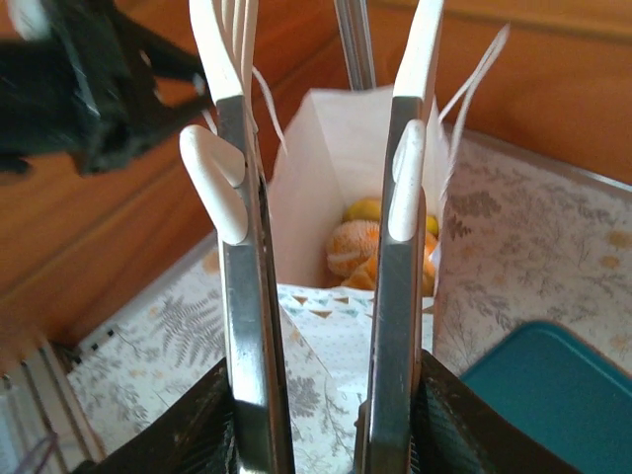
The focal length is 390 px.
* **the dark teal tray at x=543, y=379 ahead of fingertips along the tool axis (centimetres):** 22.7
* **the dark teal tray horizontal side vs hand:** right
